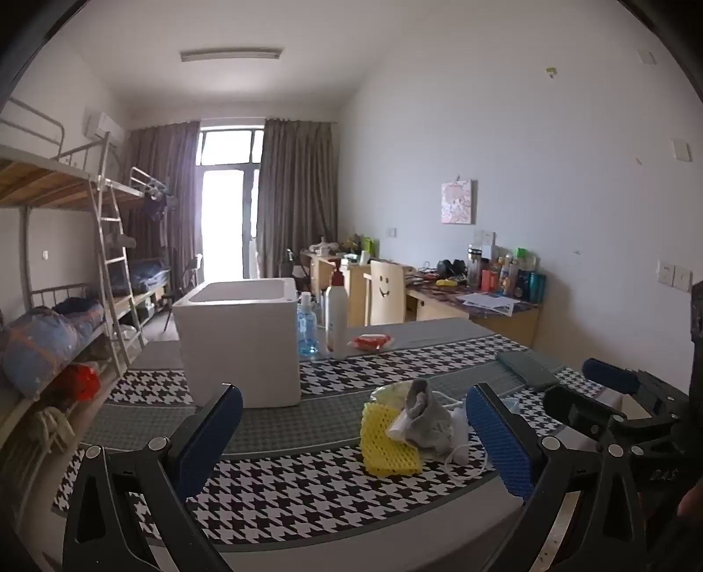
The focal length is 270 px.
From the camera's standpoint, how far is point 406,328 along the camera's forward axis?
2.421 feet

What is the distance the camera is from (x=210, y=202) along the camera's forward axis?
333.0cm

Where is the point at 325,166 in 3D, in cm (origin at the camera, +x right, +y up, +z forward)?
(-41.8, 210.8, 366.4)

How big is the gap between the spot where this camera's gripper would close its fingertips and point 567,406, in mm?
108

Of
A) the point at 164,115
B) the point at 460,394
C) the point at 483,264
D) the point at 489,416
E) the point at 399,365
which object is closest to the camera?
the point at 489,416

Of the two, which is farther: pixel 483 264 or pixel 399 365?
pixel 483 264

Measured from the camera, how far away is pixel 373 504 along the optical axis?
0.709 ft

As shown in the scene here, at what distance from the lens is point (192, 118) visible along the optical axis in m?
2.691

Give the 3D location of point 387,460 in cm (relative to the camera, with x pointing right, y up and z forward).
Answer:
(3.8, -17.1, 26.5)

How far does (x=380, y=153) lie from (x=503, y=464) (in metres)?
2.967

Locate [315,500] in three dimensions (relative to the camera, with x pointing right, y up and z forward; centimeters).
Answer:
(-3.8, -19.4, 21.9)

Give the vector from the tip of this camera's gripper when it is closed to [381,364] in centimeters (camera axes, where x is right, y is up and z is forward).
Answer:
(5.6, -7.8, 39.6)

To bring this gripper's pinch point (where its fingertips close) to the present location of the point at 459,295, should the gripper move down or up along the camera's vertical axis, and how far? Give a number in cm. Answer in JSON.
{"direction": "up", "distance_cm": 8.6}

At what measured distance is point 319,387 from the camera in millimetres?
435

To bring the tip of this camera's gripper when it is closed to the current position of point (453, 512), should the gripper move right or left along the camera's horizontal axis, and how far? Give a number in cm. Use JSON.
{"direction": "right", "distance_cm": 10.0}

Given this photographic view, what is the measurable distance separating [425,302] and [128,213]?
4088 millimetres

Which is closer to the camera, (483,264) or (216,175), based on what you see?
(483,264)

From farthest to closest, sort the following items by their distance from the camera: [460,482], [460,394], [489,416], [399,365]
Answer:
[399,365]
[460,394]
[460,482]
[489,416]

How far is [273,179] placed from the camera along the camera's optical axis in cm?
345.6

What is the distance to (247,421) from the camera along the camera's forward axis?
1.088ft

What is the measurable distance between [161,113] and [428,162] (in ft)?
12.751

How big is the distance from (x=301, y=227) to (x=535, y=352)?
3662 mm

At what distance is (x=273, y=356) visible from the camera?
34.7cm

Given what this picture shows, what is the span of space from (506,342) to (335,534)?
2.099ft

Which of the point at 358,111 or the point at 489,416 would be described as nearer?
the point at 489,416

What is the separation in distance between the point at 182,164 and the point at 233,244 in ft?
4.877

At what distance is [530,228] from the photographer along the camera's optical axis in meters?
1.152
